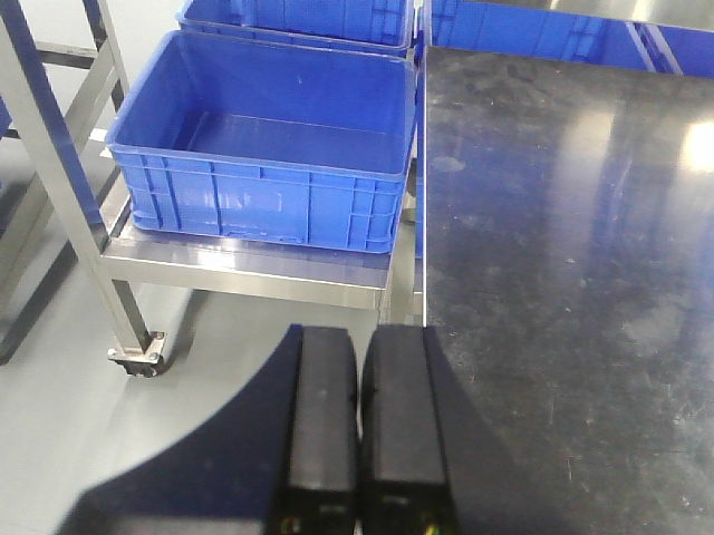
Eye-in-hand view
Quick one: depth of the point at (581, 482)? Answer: Maybe 10.9 in.
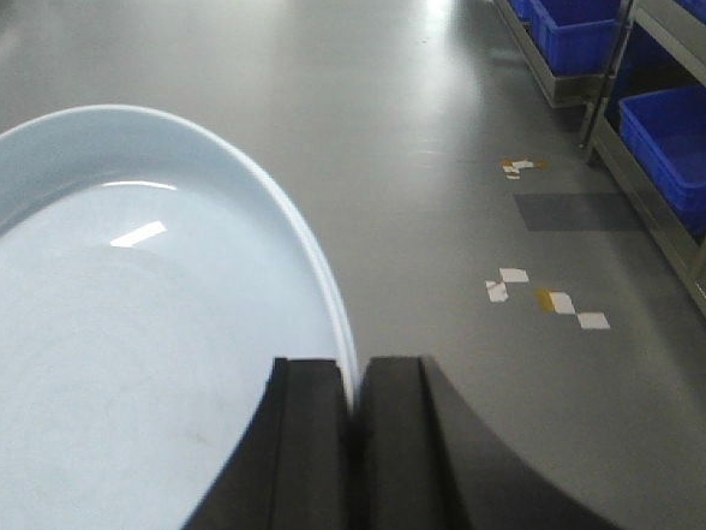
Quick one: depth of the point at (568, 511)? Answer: Maybe 2.9 in.
